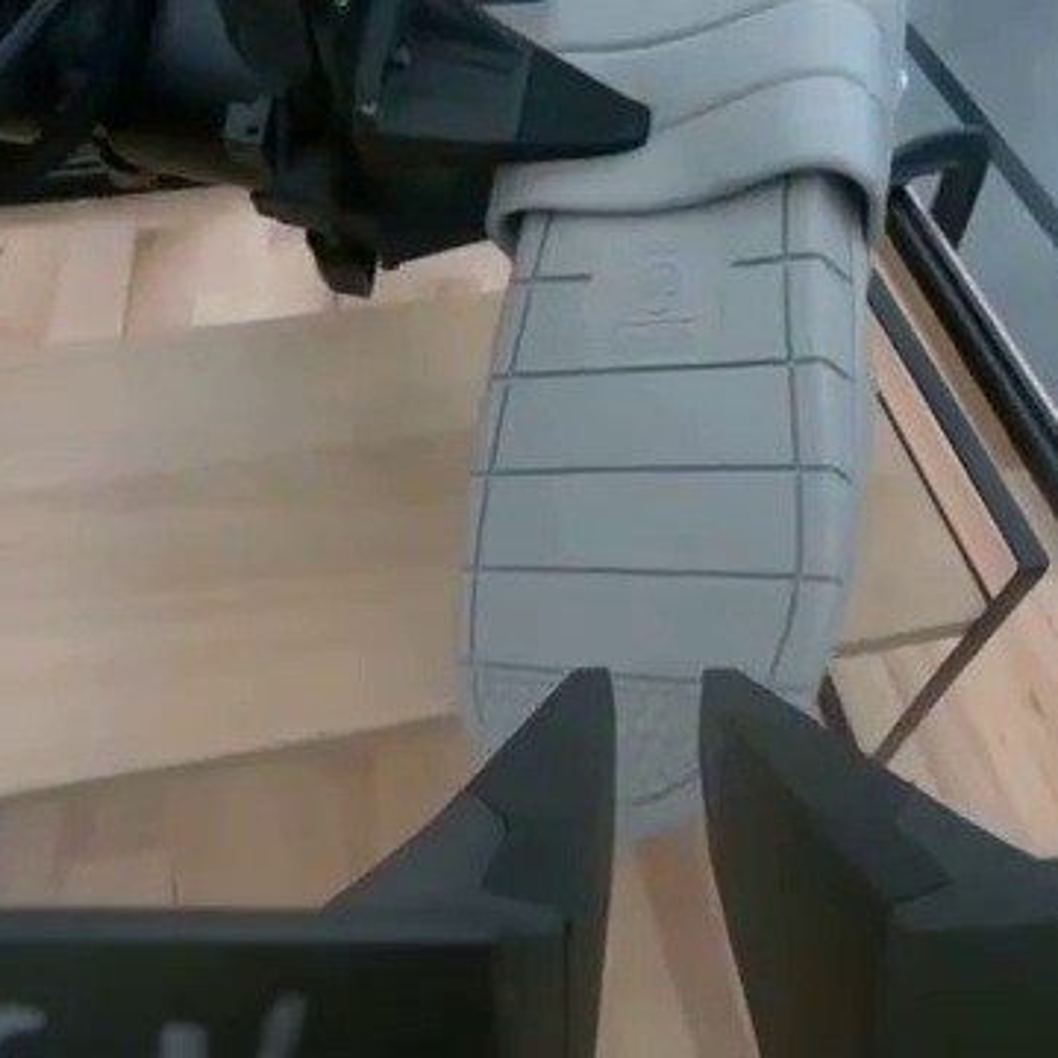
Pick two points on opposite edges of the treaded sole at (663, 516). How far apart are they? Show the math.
Real span ≈ 15.9 cm
Edges: (623, 832), (703, 202)
Span in pixels = √((703 − 623)² + (832 − 202)²) = 635 px
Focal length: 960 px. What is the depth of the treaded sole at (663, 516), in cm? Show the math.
Distance = focal length × real span / span in pixels = 960 × 15.9 / 635 = 24.0 cm
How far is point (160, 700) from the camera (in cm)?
30.3
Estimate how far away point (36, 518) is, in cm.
34.4
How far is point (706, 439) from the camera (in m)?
0.23
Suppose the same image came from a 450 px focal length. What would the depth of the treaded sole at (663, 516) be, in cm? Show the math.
Distance = focal length × real span / span in pixels = 450 × 15.9 / 635 = 11.3 cm
